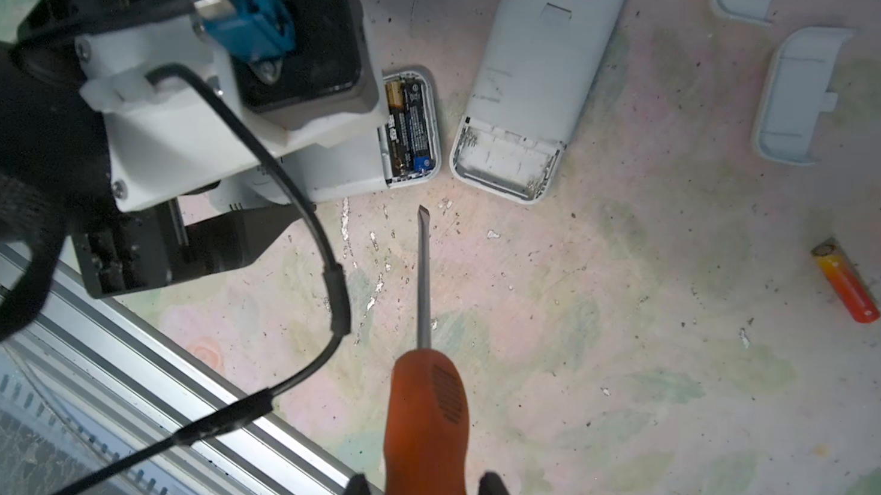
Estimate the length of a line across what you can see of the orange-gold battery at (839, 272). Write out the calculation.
Real size ~ 4.6 cm
Opposite edges: (821, 244), (872, 322)
Apparent size = sqrt((872 - 821)**2 + (322 - 244)**2) = 93 px
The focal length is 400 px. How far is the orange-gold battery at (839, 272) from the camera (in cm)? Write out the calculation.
Depth = focal length * real size / apparent size = 400 * 4.6 / 93 = 19.8 cm
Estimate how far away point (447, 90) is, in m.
0.22
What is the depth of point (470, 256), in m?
0.24
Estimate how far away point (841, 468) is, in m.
0.24
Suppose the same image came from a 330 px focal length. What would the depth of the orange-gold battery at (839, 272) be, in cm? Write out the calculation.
Depth = focal length * real size / apparent size = 330 * 4.6 / 93 = 16.3 cm
